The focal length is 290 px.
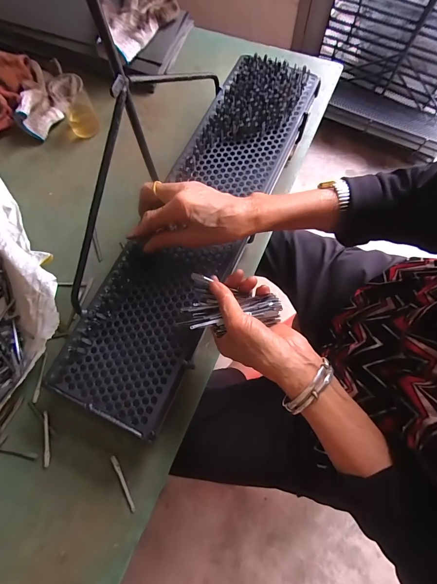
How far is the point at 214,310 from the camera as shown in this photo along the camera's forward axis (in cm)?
33.5

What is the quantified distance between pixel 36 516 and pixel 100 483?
0.259 ft

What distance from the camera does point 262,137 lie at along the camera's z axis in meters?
0.45

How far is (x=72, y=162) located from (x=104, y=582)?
620 mm

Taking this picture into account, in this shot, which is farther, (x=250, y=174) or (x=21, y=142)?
(x=21, y=142)

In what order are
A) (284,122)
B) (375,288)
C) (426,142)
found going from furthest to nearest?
(426,142), (284,122), (375,288)

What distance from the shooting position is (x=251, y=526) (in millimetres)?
869

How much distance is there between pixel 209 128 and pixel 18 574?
0.62 metres

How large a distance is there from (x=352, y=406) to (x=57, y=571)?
1.257 ft

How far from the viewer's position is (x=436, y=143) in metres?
1.11

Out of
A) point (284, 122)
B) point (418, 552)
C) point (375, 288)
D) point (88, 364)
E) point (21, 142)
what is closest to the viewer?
point (418, 552)

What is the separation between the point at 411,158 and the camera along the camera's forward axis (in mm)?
1179

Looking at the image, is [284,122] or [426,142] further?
[426,142]

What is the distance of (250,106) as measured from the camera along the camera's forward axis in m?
0.45

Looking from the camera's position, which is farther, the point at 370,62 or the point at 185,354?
the point at 370,62

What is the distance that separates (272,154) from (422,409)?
36.9 centimetres

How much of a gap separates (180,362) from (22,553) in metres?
0.29

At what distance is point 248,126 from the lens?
44.2 centimetres

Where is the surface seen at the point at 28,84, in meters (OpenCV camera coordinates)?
(-0.361, -0.395, 0.559)

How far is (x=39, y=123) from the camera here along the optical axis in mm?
545

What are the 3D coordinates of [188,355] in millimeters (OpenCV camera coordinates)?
(-37, 78, 360)

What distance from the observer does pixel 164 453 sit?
38.6cm

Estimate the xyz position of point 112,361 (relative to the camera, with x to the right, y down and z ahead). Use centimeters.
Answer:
(-13.0, 8.5, 35.9)
